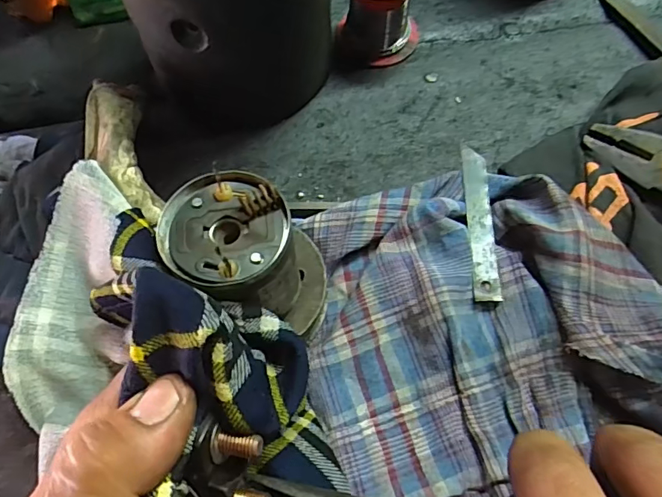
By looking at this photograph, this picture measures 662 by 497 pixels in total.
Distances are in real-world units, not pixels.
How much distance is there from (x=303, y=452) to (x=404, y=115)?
0.661 ft

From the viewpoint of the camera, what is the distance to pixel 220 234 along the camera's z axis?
0.192 metres

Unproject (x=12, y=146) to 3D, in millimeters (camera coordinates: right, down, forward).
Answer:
(-189, -60, 282)

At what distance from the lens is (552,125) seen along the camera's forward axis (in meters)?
0.288

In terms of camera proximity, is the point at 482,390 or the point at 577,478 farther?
the point at 482,390

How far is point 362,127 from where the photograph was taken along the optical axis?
11.51 inches

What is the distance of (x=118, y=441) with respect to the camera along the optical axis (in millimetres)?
127

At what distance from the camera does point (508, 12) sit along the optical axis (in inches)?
13.10

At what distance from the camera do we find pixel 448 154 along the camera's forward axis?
28.2 centimetres

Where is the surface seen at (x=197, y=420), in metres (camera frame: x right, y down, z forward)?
(-0.041, 0.052, 0.146)

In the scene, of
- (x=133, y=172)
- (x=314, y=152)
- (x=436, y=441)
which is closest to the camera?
(x=436, y=441)

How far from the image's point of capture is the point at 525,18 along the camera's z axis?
328 millimetres

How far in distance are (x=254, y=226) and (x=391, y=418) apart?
10.5 centimetres

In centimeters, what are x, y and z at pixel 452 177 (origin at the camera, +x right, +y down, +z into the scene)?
(6.5, -3.8, 26.0)

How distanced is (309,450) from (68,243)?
15.4 cm

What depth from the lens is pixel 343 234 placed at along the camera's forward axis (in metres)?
0.248

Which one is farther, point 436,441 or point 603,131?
point 603,131

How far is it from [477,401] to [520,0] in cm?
28.0

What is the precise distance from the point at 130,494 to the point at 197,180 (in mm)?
114

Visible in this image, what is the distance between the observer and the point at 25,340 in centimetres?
22.0

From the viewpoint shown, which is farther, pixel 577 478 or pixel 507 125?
pixel 507 125

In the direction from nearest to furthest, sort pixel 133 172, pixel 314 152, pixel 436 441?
pixel 436 441 → pixel 133 172 → pixel 314 152

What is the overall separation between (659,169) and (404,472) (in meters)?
0.199
